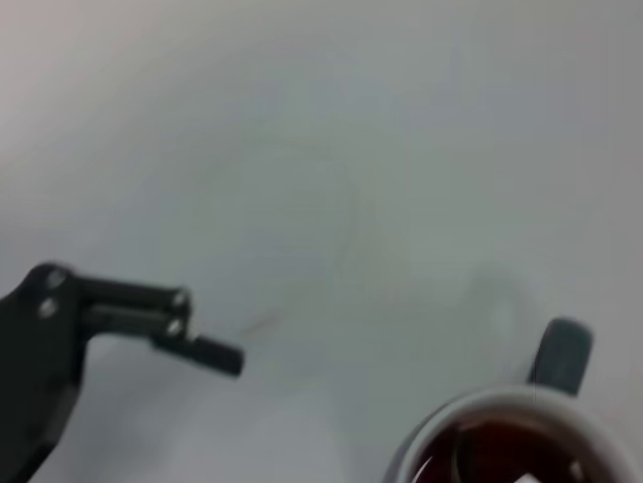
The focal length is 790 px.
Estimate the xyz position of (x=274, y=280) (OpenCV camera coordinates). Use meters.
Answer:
(-0.022, 0.018, 0.366)

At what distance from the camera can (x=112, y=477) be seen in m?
0.339

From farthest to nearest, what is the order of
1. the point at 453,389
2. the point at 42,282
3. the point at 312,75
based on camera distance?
1. the point at 312,75
2. the point at 453,389
3. the point at 42,282

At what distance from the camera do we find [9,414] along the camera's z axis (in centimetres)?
19.8

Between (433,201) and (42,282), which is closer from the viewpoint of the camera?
(42,282)

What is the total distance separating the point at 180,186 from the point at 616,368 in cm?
21.8

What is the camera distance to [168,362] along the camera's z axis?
0.357 metres

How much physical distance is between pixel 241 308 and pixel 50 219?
109mm

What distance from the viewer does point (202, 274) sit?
0.371 meters

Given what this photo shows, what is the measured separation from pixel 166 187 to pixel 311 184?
0.072 metres

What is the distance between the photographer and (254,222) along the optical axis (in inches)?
14.93

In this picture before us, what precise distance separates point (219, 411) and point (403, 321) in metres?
0.090

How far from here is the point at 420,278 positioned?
359 millimetres

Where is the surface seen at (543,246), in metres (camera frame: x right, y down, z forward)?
(0.101, 0.002, 0.360)

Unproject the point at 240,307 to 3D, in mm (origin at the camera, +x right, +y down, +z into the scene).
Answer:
(-37, 30, 362)

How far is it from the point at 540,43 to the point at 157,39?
20.0 cm

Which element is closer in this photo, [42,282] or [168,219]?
[42,282]

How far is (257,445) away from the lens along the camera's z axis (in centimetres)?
33.7

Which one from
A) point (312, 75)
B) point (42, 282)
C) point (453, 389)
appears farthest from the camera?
point (312, 75)

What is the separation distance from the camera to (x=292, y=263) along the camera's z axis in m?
0.369

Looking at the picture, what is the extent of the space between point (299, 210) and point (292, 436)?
0.107 metres

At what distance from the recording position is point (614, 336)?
0.340 m

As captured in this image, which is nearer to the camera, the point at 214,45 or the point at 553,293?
the point at 553,293
